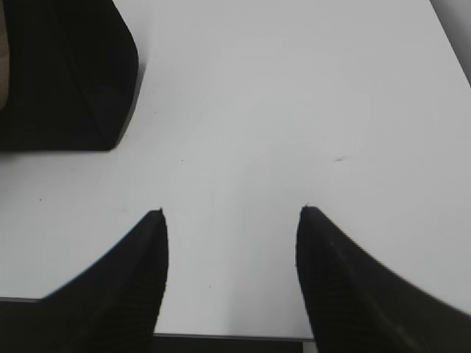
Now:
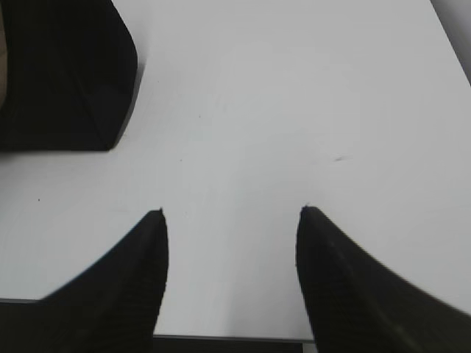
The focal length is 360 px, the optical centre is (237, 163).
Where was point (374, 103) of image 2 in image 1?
[374, 103]
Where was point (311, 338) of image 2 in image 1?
[311, 337]
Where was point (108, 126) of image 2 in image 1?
[109, 126]
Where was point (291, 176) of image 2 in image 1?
[292, 177]
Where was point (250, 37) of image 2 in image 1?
[251, 37]
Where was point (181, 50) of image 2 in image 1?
[182, 50]
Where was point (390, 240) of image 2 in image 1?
[390, 241]
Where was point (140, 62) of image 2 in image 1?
[141, 62]
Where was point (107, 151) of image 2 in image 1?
[108, 151]
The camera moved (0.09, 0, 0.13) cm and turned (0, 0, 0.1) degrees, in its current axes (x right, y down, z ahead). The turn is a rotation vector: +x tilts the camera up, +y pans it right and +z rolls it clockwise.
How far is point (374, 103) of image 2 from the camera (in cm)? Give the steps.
Same point in image 1: (374, 103)
Lens distortion: small
Corrected for the turn = (374, 103) rotated by (0, 0, -0.1) degrees = (374, 103)
Parallax in x = 374 - 374 = 0 px, too small to triangulate
Estimated depth: about 47.3 cm
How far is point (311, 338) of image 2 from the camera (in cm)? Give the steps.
Same point in image 1: (311, 337)
Lens distortion: small
Corrected for the turn = (311, 337) rotated by (0, 0, -0.1) degrees = (311, 337)
Parallax in y = 337 - 338 = -1 px, too small to triangulate
Estimated depth: about 31.0 cm
